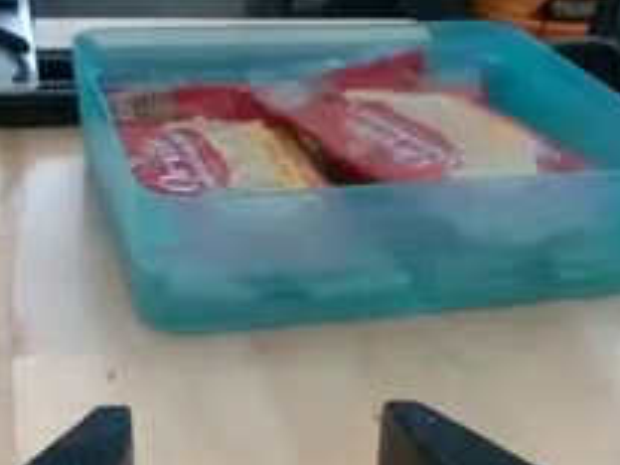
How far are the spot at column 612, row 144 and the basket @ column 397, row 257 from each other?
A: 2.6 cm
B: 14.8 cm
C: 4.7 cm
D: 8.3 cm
B
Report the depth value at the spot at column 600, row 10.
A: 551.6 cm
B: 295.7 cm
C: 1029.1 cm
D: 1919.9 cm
B
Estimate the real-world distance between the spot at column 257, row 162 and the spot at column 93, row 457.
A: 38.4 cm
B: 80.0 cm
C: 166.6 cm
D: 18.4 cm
A
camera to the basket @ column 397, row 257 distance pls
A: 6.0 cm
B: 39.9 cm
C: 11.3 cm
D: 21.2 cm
B
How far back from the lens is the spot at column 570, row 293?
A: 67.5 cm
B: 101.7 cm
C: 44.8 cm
C
